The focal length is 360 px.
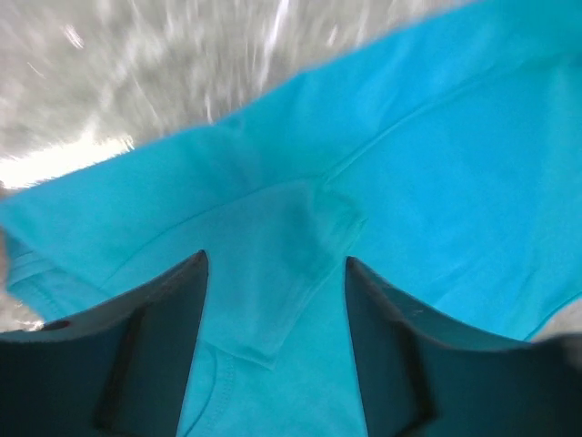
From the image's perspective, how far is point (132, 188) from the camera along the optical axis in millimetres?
229

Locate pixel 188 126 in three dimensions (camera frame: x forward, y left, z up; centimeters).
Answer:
(24.5, 7.0, 6.5)

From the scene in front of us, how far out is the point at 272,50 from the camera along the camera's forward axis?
0.260 meters

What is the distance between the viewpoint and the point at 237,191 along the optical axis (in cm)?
25.4

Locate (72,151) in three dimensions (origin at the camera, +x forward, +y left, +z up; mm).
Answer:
(221, 136, 43)

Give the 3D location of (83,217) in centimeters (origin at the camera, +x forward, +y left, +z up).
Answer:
(22.2, 13.0, 0.2)

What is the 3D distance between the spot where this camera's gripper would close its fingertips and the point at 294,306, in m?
0.145

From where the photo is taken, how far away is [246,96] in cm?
25.7

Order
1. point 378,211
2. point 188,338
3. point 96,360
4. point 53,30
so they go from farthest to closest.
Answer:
point 378,211 → point 53,30 → point 188,338 → point 96,360

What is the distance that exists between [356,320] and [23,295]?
21.1 centimetres

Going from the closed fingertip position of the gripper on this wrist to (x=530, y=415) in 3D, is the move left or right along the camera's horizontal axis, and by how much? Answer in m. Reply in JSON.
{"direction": "right", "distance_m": 0.034}

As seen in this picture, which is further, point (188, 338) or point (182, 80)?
point (182, 80)

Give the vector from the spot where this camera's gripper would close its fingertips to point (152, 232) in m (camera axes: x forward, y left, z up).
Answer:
(0.087, 0.086, 0.010)

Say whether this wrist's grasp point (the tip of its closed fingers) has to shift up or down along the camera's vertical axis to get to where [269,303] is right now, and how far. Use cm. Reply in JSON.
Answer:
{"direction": "down", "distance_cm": 4.6}

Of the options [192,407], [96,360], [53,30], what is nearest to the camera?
[96,360]

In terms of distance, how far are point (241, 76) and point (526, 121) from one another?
0.970 feet

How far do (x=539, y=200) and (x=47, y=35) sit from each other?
457 millimetres

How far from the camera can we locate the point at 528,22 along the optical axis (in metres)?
0.336

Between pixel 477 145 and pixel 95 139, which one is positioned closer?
pixel 95 139

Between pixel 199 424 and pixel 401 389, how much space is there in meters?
0.247

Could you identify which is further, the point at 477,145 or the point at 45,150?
the point at 477,145

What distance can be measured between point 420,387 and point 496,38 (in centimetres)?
36.4

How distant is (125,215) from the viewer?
230mm

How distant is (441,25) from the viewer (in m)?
0.304

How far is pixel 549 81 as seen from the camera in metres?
0.364

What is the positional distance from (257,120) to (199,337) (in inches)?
6.40

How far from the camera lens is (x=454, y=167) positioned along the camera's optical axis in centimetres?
33.2
